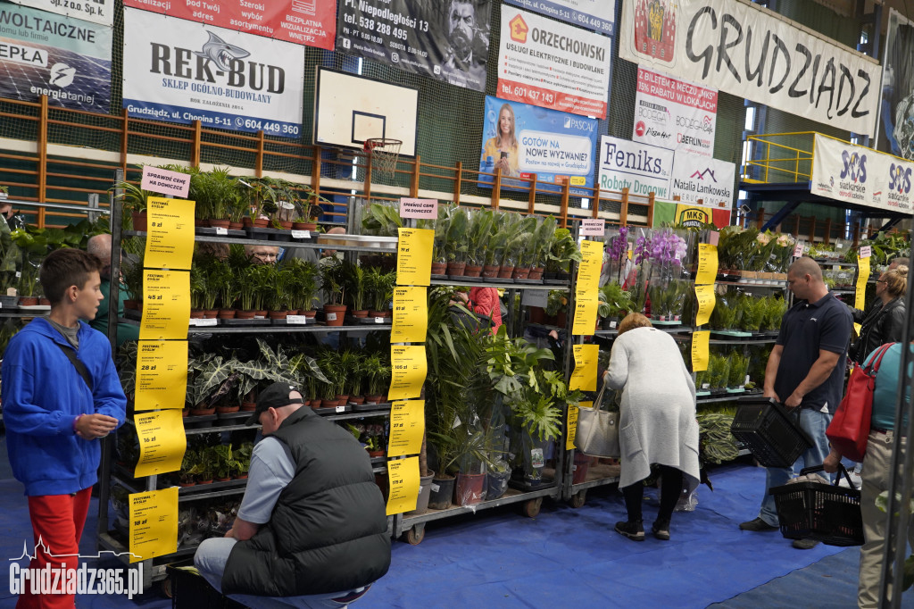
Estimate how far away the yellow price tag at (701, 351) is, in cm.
573.0
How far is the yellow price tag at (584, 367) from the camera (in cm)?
502.7
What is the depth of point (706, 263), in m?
5.656
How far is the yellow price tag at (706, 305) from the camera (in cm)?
569.1
